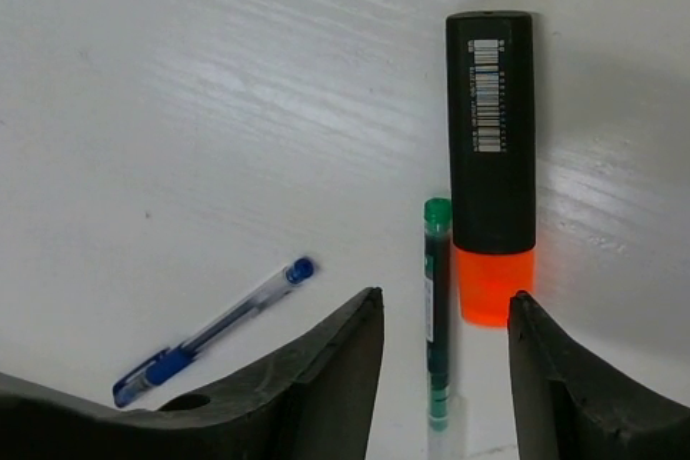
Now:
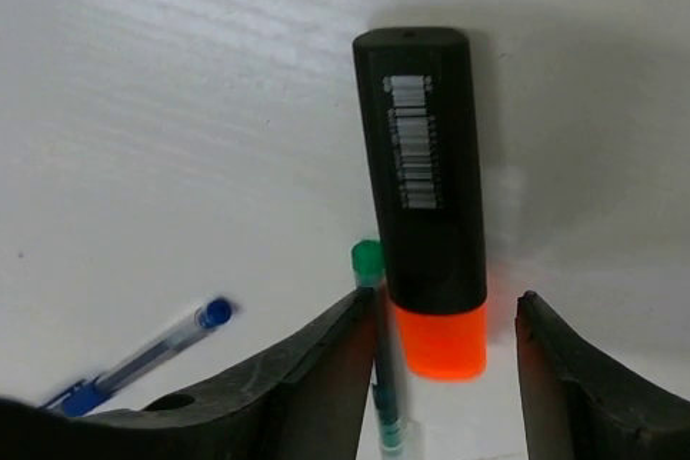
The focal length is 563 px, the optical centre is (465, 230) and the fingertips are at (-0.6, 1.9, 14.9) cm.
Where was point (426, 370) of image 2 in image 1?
[479, 316]
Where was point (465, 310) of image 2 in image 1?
[517, 252]
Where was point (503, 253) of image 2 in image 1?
[549, 208]
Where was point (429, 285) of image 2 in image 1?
[488, 225]
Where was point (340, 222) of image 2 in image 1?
[419, 177]
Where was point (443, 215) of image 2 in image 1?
[505, 157]
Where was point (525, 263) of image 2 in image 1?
[567, 217]
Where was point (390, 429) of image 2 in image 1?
[439, 395]
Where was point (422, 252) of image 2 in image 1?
[485, 192]
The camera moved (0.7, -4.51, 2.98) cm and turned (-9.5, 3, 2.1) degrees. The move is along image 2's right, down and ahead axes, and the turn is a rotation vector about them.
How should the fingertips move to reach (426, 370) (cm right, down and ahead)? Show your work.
Match in image 1: (479, 316)
Lens distortion: small
Corrected for the turn = (479, 316) rotated by (9.5, -3, -2.1) degrees = (451, 222)
Shift in y = 222 − 370 = -148 px
Pixels from centre = 222 − 230 = -8 px
Depth = (focal length × move down − pixels from centre × move ahead) ÷ shift = (563 × (-4.51) − (-8) × 2.98) ÷ (-148) = (-2539.13 − (-23.84)) ÷ (-148) = -2515.29 ÷ (-148) = 17.0 cm
Right of the camera = (x − centre x) × depth ÷ focal length = (426 − 465) × 17.0 ÷ 563 = -1.2 cm
Down from the camera = (y − centre y) × depth ÷ focal length = (370 − 230) × 17.0 ÷ 563 = 4.2 cm
From the fingertips = (right, down, depth) − fingertips = (-1.2, 4.2, 17.0) − (-0.6, 1.9, 14.9) = (-0.6, 2.3, 2.1) cm
Between the fingers? no
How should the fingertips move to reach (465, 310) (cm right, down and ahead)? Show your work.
Match in image 1: (517, 252)
Lens distortion: small
Corrected for the turn = (517, 252) rotated by (9.5, -3, -2.1) degrees = (487, 157)
Shift in y = 157 − 310 = -153 px
Pixels from centre = 157 − 230 = -73 px
Depth = (focal length × move down − pixels from centre × move ahead) ÷ shift = (563 × (-4.51) − (-73) × 2.98) ÷ (-153) = (-2539.13 − (-217.54)) ÷ (-153) = -2321.59 ÷ (-153) = 15.2 cm
Right of the camera = (x − centre x) × depth ÷ focal length = (465 − 465) × 15.2 ÷ 563 = 0.0 cm
Down from the camera = (y − centre y) × depth ÷ focal length = (310 − 230) × 15.2 ÷ 563 = 2.2 cm
From the fingertips = (right, down, depth) − fingertips = (0.0, 2.2, 15.2) − (-0.6, 1.9, 14.9) = (0.6, 0.3, 0.3) cm
Between the fingers? yes
